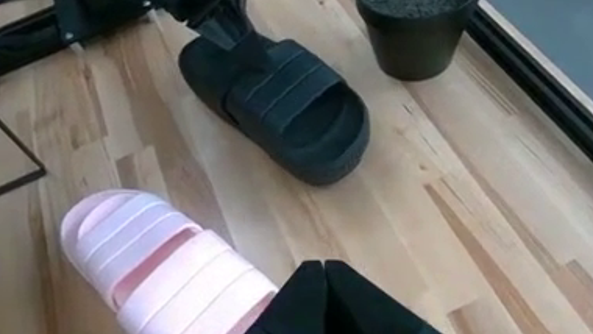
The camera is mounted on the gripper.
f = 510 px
I want to know how far the spot at pixel (272, 292) is from the camera.
13.9 inches.

Say the depth of the spot at pixel (445, 16).
18.6 inches.

Estimate the depth separation of the spot at pixel (317, 33) relative to the spot at pixel (456, 308).
8.6 inches.

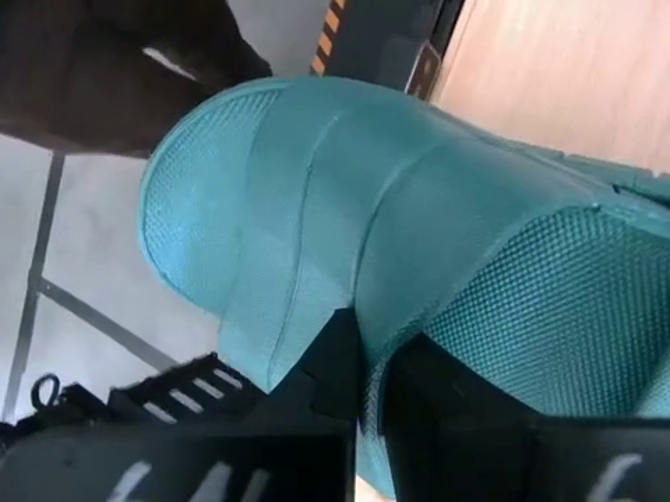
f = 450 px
I want to know how far the spot at pixel (637, 63) is from the camera.
7.0 inches.

Say the depth of the spot at pixel (27, 347).
67.2 inches.

Estimate the depth separation of the spot at pixel (88, 367) relative to the spot at pixel (253, 74).
19.4 inches.

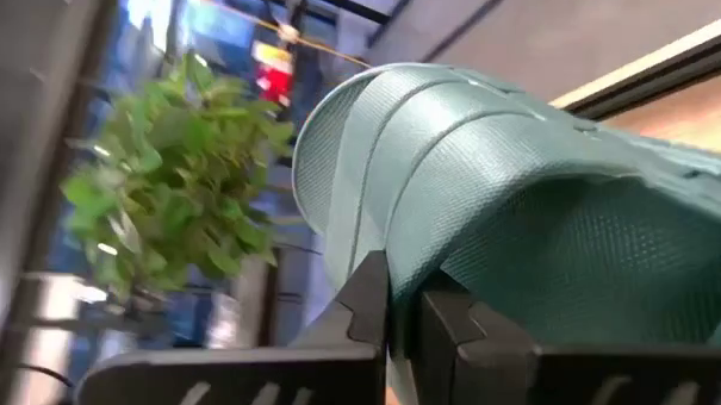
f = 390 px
I want to know how far the spot at pixel (57, 170) is from the camera.
120.7 inches.

Say the depth of the spot at pixel (227, 294).
56.2 inches.

Estimate the depth separation of the spot at pixel (615, 62) relative to the spot at pixel (483, 363).
51.6 inches.

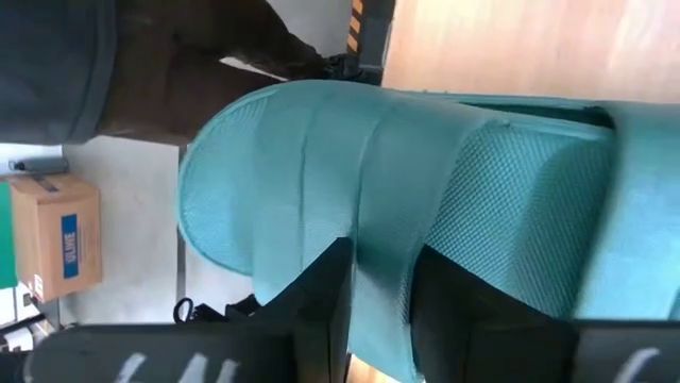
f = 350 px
I want to know how far the spot at pixel (376, 161) is from the camera.
3.7 inches.

Say the depth of the spot at pixel (461, 87).
7.2 inches.

Estimate the depth separation of the spot at pixel (536, 86) relative to the spot at pixel (429, 178).
3.3 inches.

